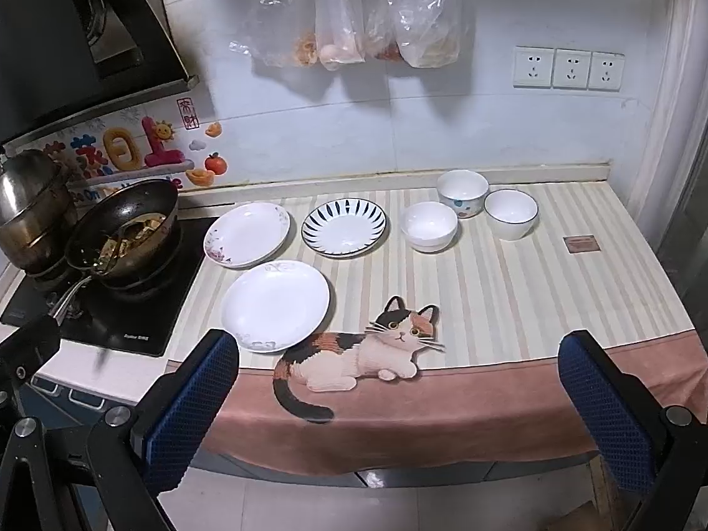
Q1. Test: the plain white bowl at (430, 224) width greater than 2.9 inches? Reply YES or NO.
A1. YES

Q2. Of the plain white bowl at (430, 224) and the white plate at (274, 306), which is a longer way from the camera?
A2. plain white bowl

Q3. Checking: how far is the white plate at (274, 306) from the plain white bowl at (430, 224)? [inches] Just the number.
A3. 14.4

